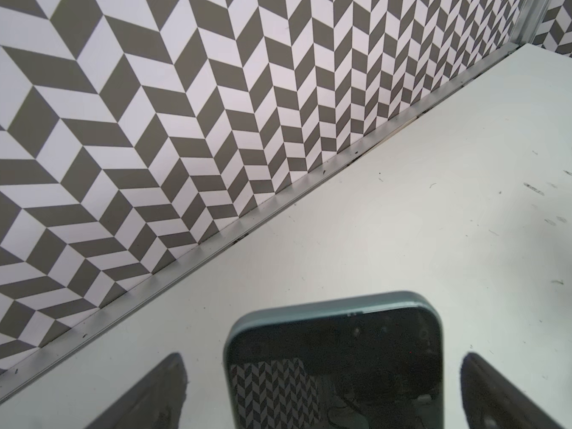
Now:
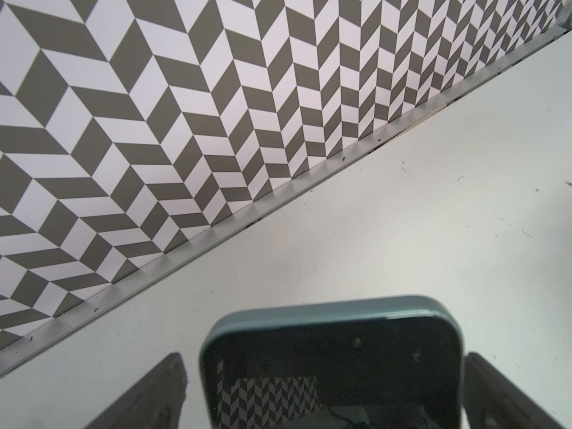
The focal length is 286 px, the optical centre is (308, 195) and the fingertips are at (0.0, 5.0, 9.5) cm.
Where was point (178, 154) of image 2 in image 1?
[165, 176]
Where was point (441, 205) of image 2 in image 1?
[416, 210]
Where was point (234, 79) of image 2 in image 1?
[218, 103]
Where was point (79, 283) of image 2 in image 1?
[66, 310]
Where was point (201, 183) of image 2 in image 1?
[188, 203]
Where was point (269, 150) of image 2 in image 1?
[253, 168]
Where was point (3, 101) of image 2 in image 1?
out of view
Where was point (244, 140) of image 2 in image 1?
[228, 160]
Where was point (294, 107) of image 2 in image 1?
[275, 126]
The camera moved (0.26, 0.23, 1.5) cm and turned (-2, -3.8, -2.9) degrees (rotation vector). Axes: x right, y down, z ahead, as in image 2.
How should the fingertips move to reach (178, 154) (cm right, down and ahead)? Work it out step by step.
Match in image 1: (165, 176)
Lens distortion: small
Without the rotation = (165, 176) rotated by (2, 3.8, 2.9) degrees = (189, 160)
Parallax in x = 189 − 178 = 11 px
Pixels from centre = 189 − 308 = -119 px
Depth = (focal length × move right − pixels from centre × move ahead) / parallax = (286 × 0.26 − (-119) × 1.5) / 11 = (74.36 − (-178.5)) / 11 = 252.86 / 11 = 23.0 cm
Right of the camera ≈ -10.5 cm
Down from the camera ≈ -3.1 cm
Offset = (right, down, depth) − fingertips = (-10.5, -3.1, 23.0) − (0.0, 5.0, 9.5) = (-10.5, -8.1, 13.5) cm
Between the fingers? no
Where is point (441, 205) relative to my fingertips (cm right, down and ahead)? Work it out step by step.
Match in image 1: (416, 210)
Lens distortion: small
Without the rotation = (416, 210) rotated by (2, 3.8, 2.9) degrees = (437, 206)
Parallax in x = 437 − 441 = -4 px, too small to triangulate
Estimated depth ≈ 28.3 cm
Right of the camera ≈ 13.0 cm
Down from the camera ≈ 0.8 cm
Offset = (right, down, depth) − fingertips = (13.0, 0.8, 28.3) − (0.0, 5.0, 9.5) = (13.0, -4.2, 18.8) cm
Between the fingers? no
